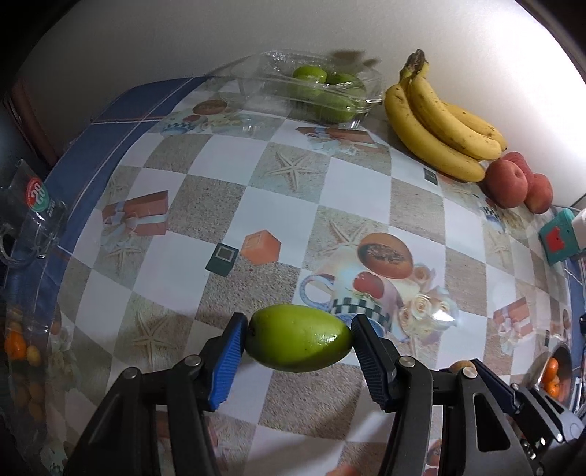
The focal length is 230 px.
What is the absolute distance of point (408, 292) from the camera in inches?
6.71

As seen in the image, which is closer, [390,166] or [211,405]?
[211,405]

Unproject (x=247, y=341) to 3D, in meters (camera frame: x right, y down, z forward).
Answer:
(-0.025, 0.042, 0.106)

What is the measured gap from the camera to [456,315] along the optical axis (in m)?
0.165

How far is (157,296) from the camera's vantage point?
0.509 ft

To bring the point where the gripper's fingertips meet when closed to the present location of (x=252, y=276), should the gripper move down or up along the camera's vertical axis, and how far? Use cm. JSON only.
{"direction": "up", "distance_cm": 2.1}

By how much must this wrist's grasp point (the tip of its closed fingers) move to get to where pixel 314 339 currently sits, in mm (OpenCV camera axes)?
(9, 4, -30)

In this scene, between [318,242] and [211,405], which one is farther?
[318,242]

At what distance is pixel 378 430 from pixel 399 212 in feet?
0.636

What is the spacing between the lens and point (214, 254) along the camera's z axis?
0.171 m

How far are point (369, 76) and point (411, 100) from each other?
10.5 cm

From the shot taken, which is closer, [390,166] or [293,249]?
[293,249]

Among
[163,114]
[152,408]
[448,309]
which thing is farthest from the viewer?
[163,114]

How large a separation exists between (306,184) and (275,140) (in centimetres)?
7.1

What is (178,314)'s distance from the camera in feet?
0.498

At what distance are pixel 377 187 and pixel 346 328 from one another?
0.152 metres

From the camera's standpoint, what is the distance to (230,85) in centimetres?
27.7

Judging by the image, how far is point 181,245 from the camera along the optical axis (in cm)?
17.2

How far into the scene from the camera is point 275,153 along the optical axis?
0.211m

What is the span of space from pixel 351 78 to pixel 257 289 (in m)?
0.309

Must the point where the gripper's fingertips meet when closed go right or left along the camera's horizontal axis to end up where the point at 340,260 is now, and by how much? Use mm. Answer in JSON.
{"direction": "right", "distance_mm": 35}

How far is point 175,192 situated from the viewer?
18.9 centimetres

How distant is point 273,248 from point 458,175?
24.8 cm

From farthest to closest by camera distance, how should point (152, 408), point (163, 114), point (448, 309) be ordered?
1. point (163, 114)
2. point (448, 309)
3. point (152, 408)

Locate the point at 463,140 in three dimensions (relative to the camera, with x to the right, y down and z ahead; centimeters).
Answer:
(20.1, -14.2, 18.7)

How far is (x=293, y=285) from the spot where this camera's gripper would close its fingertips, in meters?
0.039

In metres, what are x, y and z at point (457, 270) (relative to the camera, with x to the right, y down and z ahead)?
(0.159, 0.012, 0.182)
